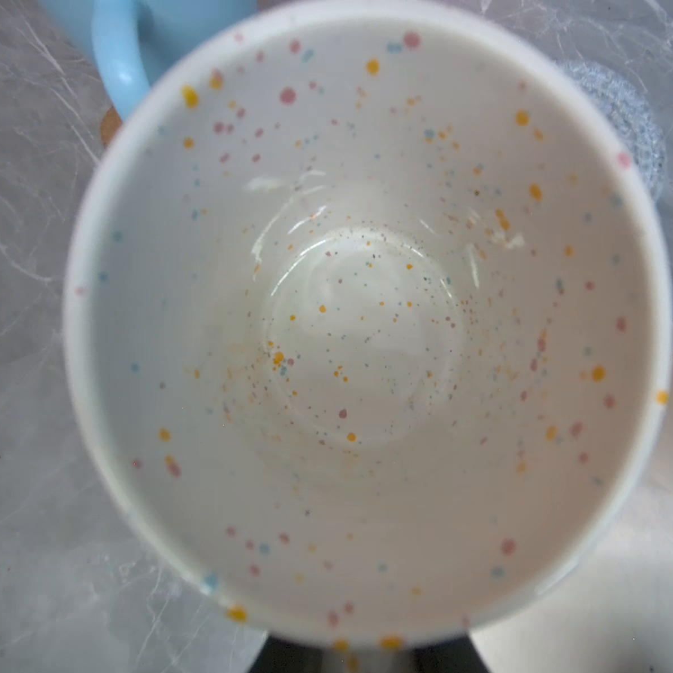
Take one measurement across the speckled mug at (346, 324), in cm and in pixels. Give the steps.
Actual size ≈ 8.9 cm
Opposite edges: (64, 324), (671, 324)
Apparent size = 671 - 64 = 607 px
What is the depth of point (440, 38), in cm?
5.7
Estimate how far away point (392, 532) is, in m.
0.077
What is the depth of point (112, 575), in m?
0.184
